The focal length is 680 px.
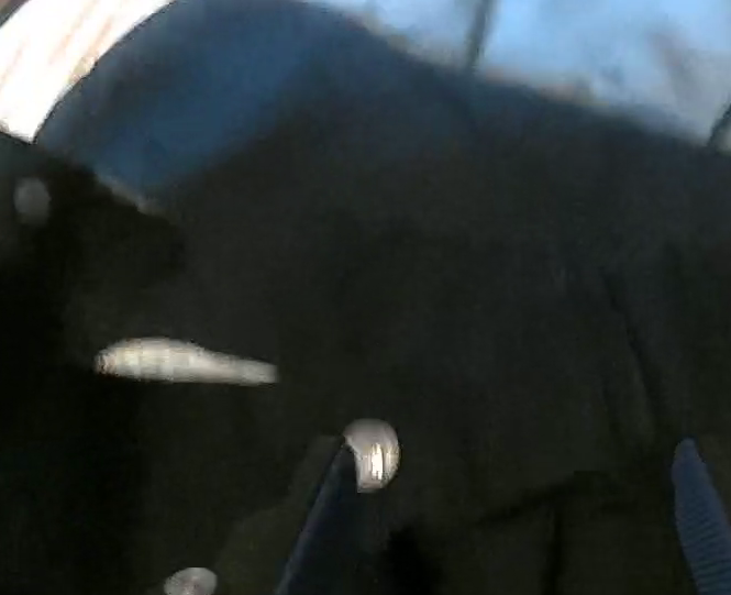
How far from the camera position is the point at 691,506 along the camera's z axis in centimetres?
9.6

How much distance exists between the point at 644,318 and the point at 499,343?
0.035m

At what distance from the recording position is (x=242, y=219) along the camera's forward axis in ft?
0.737

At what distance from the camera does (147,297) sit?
0.708ft

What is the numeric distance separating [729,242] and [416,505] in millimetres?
96

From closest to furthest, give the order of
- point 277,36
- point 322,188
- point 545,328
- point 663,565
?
point 663,565, point 545,328, point 322,188, point 277,36

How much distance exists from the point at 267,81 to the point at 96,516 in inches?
7.05

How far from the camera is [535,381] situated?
148 millimetres

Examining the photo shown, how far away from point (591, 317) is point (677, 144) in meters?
0.062

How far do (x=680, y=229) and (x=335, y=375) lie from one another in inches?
3.73

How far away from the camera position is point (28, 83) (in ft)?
1.665

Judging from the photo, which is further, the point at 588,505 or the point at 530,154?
the point at 530,154

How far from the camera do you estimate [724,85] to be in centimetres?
17.7

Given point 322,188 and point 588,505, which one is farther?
point 322,188

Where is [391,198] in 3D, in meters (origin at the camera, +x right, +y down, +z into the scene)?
(0.008, -0.030, 0.203)

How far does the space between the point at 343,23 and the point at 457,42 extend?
0.056 metres

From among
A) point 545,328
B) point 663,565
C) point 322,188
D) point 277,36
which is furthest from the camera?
point 277,36

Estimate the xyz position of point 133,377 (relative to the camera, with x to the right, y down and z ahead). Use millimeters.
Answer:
(-71, 24, 196)

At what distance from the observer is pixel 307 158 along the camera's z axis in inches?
9.06

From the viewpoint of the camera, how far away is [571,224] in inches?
6.67

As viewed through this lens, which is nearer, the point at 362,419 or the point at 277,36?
the point at 362,419

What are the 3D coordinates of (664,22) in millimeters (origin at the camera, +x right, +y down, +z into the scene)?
(100, -97, 206)

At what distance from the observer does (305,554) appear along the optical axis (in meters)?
0.086
